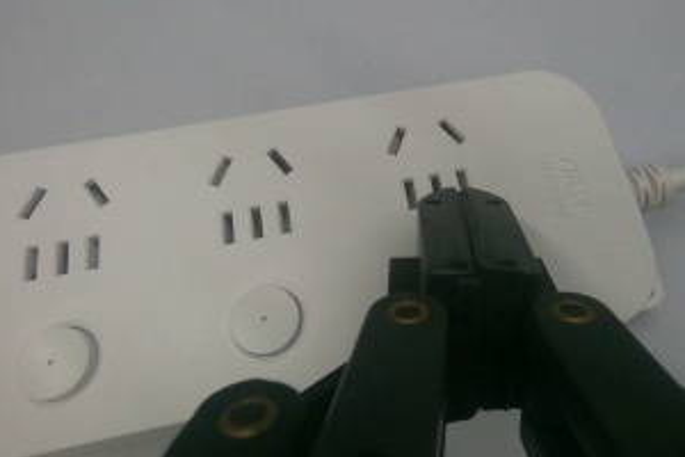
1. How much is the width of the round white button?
approximately 1.4 cm
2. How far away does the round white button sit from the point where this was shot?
approximately 10.2 cm
